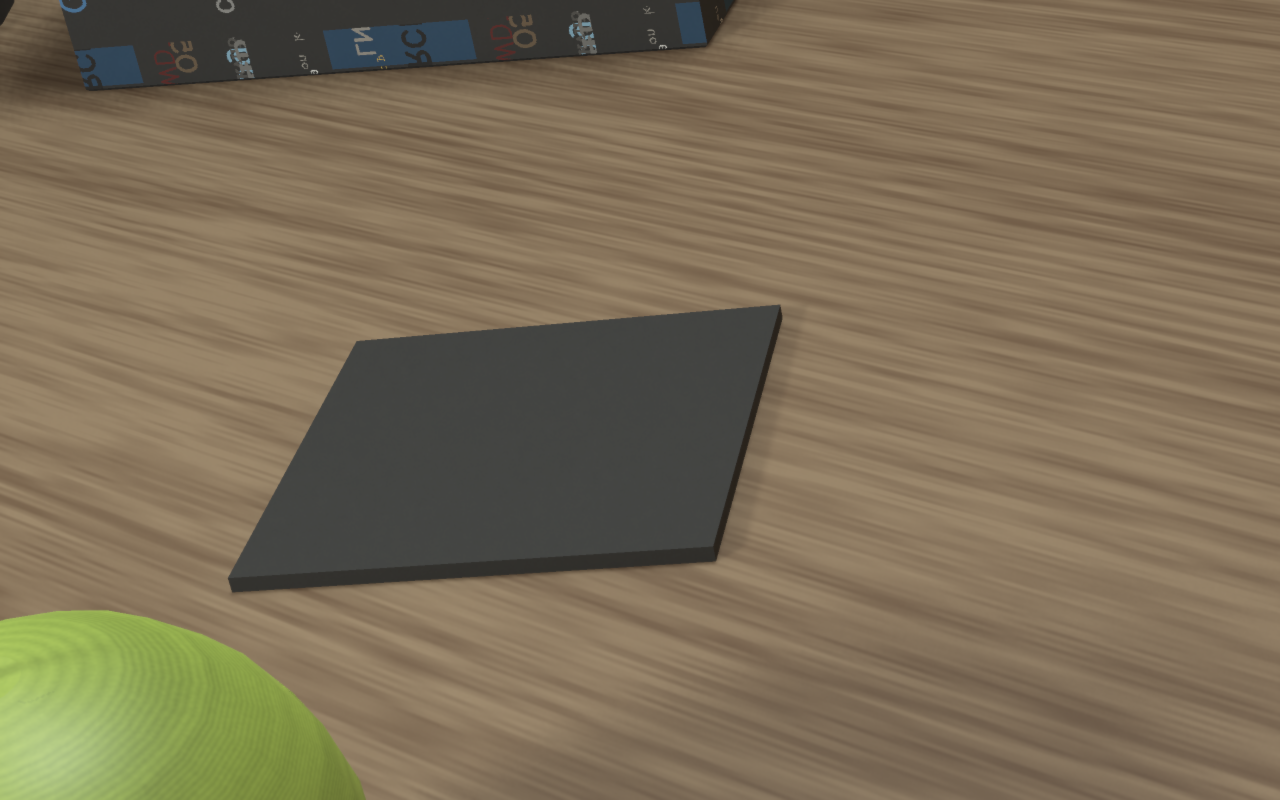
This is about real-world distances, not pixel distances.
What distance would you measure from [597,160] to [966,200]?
0.305 feet

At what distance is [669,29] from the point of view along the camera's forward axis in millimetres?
661

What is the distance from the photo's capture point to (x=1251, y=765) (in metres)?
0.385

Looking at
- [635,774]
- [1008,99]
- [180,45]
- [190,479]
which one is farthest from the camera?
[180,45]

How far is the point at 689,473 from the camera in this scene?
479mm

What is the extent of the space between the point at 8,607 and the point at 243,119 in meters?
0.216

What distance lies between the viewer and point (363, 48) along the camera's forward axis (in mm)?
686

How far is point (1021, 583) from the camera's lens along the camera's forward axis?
1.427ft

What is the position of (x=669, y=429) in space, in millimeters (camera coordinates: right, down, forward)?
(5, 5, 494)

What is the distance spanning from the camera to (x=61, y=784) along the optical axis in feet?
1.011

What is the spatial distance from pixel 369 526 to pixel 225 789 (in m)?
0.170

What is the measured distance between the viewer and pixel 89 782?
309 mm

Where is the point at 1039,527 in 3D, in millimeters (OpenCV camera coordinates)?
(64, 21, 448)

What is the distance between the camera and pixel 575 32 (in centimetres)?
66.8

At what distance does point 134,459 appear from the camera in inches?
20.81

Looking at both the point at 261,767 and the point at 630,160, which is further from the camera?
the point at 630,160

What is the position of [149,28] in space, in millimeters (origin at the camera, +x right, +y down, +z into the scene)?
(-123, -93, 700)

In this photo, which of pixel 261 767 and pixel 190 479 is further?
pixel 190 479

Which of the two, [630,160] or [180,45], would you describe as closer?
[630,160]

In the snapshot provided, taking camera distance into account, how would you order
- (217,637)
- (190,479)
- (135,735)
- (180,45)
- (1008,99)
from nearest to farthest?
(135,735)
(217,637)
(190,479)
(1008,99)
(180,45)

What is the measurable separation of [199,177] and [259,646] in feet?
0.700

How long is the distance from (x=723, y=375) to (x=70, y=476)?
0.126 m

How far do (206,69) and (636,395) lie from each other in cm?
23.7
